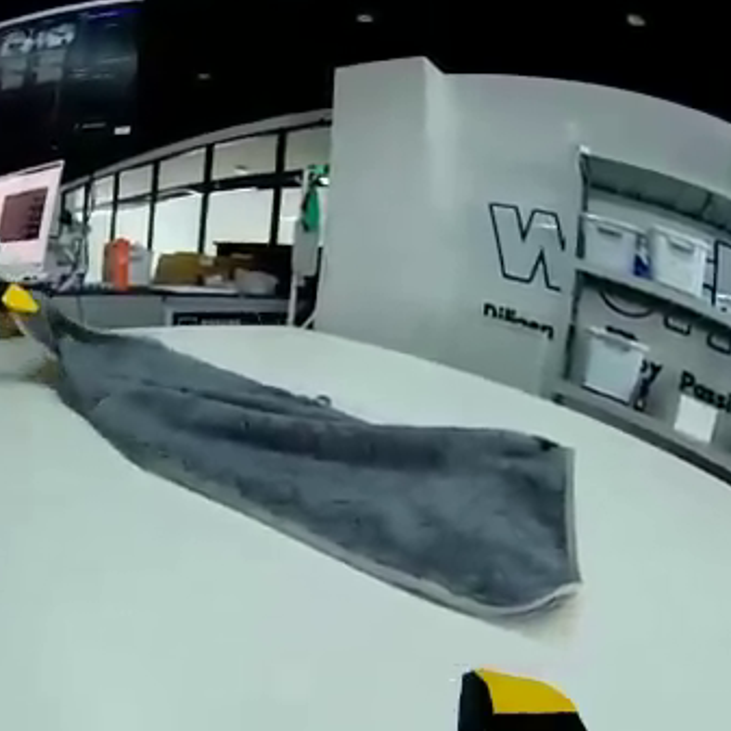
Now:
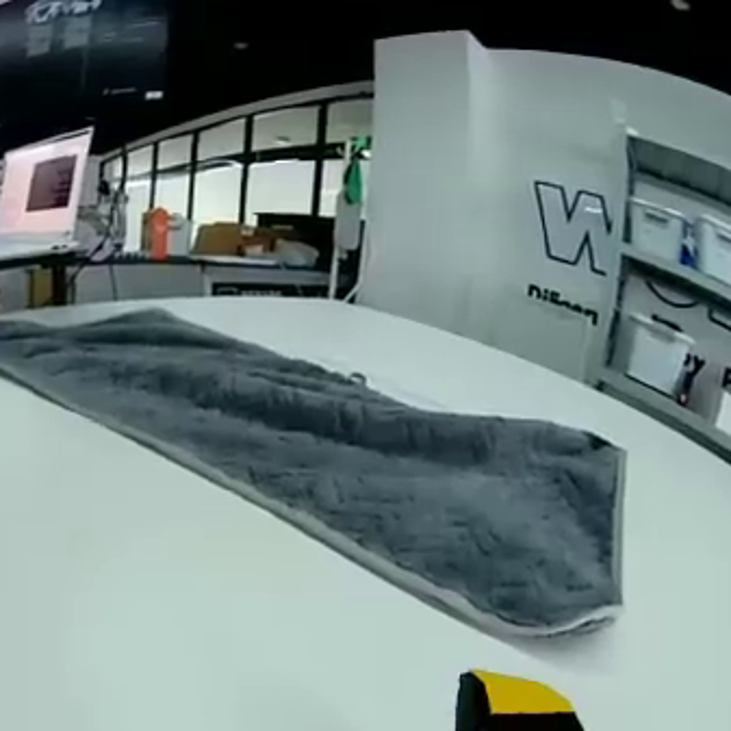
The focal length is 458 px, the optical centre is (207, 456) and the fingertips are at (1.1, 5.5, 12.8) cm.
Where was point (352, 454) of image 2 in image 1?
[321, 467]
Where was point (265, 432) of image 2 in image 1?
[241, 450]
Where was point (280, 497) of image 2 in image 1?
[266, 506]
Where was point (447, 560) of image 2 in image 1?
[421, 555]
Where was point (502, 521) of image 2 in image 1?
[465, 518]
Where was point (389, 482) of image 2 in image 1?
[359, 490]
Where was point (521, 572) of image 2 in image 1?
[488, 561]
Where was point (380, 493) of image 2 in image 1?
[353, 499]
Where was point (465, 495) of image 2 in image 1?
[429, 498]
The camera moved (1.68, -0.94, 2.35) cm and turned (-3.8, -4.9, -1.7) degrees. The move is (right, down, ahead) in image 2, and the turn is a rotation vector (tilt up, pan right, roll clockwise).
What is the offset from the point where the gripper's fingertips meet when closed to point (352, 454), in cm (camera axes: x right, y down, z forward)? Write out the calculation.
In image 1: (321, 467)
Lens distortion: too large to triangulate
Estimated depth ≈ 30.9 cm
Right of the camera ≈ 10.1 cm
Down from the camera ≈ -0.2 cm
Offset = (right, down, depth) - fingertips = (10.1, -0.2, 30.9) - (1.1, 5.5, 12.8) = (9.0, -5.7, 18.1) cm
Between the fingers? no
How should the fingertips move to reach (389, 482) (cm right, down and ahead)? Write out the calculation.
In image 1: (359, 490)
Lens distortion: small
Corrected for the turn = (359, 490) rotated by (3.8, 4.9, 1.7) degrees = (403, 465)
Shift in y = 465 - 482 = -17 px
Pixels from centre = 465 - 456 = 9 px
Depth = (focal length · move down - pixels from centre · move ahead) / shift = (458 · (-0.94) - 9 · 2.35) / (-17) = (-430.52 - 21.15) / (-17) = -451.67 / (-17) = 26.6 cm
Right of the camera ≈ 11.2 cm
Down from the camera ≈ 1.6 cm
Offset = (right, down, depth) - fingertips = (11.2, 1.6, 26.6) - (1.1, 5.5, 12.8) = (10.1, -3.9, 13.8) cm
Between the fingers? no
